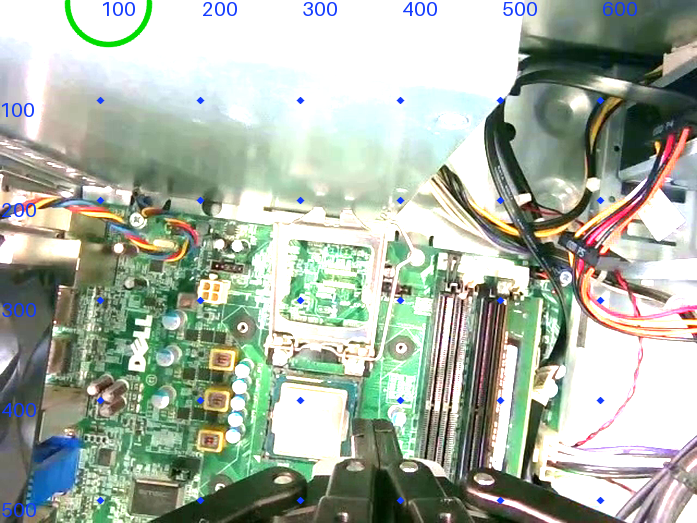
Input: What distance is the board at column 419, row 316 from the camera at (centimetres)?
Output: 21 cm
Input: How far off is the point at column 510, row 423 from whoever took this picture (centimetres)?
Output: 18 cm
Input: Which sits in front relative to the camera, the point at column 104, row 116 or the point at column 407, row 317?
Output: The point at column 104, row 116
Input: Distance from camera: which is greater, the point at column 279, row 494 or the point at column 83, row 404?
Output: The point at column 83, row 404
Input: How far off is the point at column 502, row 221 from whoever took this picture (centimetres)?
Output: 20 cm
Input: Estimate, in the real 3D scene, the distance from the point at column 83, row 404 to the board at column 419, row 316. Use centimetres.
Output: 16 cm
